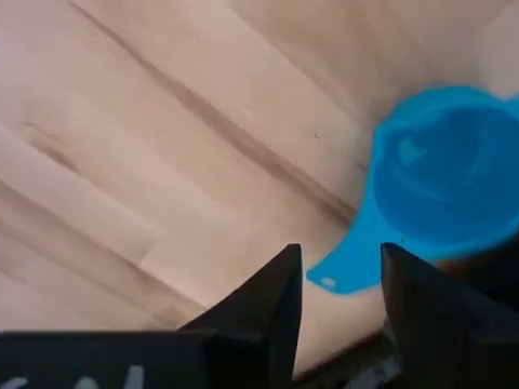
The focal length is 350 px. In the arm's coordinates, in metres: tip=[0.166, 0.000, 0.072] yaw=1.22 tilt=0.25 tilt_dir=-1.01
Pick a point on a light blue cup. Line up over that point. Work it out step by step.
Light blue cup: pixel (460, 173)
Going straight down, the gripper lands at: (358, 141)
Error right in the image ≈ 0.053 m
Error up in the image ≈ -0.010 m
Image right, in the arm's axes = (cos(yaw), sin(yaw)) = (cos(1.22), sin(1.22)) = (0.344, 0.939)
Image up, in the arm's axes = (-sin(yaw), cos(yaw)) = (-0.939, 0.344)
Move = error right · image right + error up · image up = 0.053 · (0.344, 0.939) + (-0.010) · (-0.939, 0.344) = (0.028, 0.046) m
New position = tip + move = (0.166, 0.000) + (0.028, 0.046) = (0.194, 0.046) m
Length of the move = √(0.028² + 0.046²) = 0.054 m
Already lined up (within 0.02 m)? 0.054 ≥ 0.02, so no
